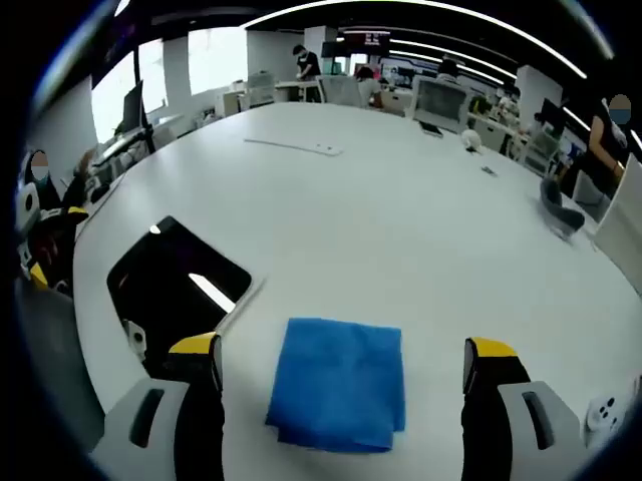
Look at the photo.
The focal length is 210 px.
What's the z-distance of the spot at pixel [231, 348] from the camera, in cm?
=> It's 15.3 centimeters away.
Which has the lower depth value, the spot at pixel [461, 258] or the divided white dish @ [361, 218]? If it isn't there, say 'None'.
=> None
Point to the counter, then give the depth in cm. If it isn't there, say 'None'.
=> [401, 210], 29.4 centimeters
